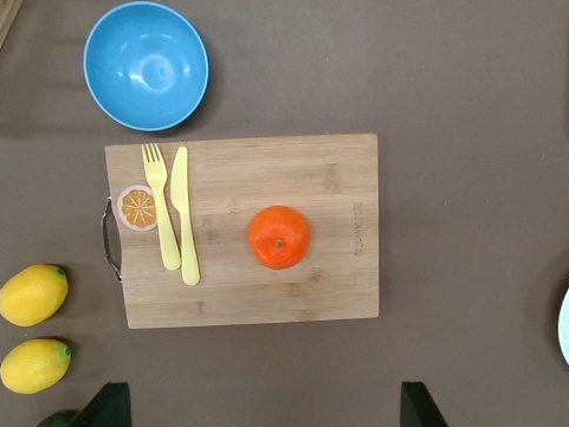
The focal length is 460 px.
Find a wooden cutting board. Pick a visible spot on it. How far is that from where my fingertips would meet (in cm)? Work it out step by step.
Where the fingertips would meet: at (267, 392), depth ~ 16.4 cm
Wooden cutting board: at (322, 175), depth ~ 56.4 cm
Forward = object depth - fingertip depth = 56.4 - 16.4 = 40.0 cm
Right of the fingertips ~ 4.3 cm
Down from the fingertips ~ -11.5 cm
Distance = sqrt(forward**2 + right**2 + down**2) = sqrt(40.0**2 + 4.3**2 + (-11.5)**2) = 41.8 cm
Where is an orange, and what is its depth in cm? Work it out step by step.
Position in the image: (277, 231)
Edges: (278, 206), (278, 269)
Apparent size = 269 - 206 = 63 px
Physical size ~ 7.3 cm
Distance from the camera = focal length * physical size / apparent size = 460 * 7.3 / 63 = 53.3 cm
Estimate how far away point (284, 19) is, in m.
0.538
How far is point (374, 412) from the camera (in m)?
0.641
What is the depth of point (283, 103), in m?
0.557
